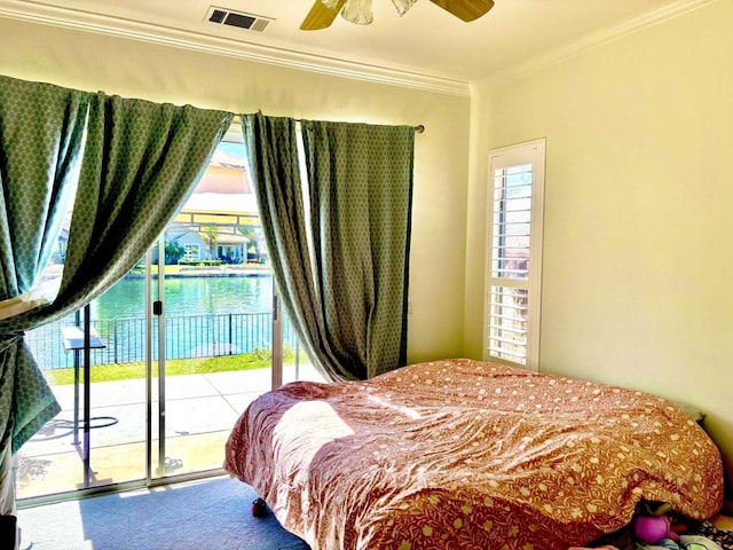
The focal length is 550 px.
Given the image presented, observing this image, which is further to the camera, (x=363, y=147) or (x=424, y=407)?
(x=363, y=147)

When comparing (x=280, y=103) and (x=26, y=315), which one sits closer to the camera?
(x=26, y=315)

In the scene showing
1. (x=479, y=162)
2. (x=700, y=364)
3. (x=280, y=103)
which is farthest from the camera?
(x=479, y=162)

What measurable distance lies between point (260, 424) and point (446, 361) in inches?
51.7

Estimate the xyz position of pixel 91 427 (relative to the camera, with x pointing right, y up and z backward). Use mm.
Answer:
(-1548, -860, -3090)

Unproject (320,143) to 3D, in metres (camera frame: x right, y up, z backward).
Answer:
(-0.28, 0.79, -3.31)

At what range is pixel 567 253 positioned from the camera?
3232mm

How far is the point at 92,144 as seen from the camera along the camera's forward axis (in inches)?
108

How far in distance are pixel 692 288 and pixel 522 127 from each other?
1.48 metres

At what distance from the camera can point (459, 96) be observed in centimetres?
390

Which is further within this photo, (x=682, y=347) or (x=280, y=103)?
(x=280, y=103)

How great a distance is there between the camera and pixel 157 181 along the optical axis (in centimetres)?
289

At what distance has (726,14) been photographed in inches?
96.0

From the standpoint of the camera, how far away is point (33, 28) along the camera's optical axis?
107 inches

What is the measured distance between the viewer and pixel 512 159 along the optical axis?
361 cm

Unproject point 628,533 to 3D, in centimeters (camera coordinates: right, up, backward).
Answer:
(95, -94, -200)

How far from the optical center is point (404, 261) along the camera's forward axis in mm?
3617

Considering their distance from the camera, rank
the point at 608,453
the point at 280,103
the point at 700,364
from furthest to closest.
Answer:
the point at 280,103
the point at 700,364
the point at 608,453

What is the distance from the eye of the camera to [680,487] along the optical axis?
2.14 metres

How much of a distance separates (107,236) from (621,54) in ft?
9.33

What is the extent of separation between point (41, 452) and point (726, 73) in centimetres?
390

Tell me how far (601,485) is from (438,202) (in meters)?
2.30

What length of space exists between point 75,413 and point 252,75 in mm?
2168
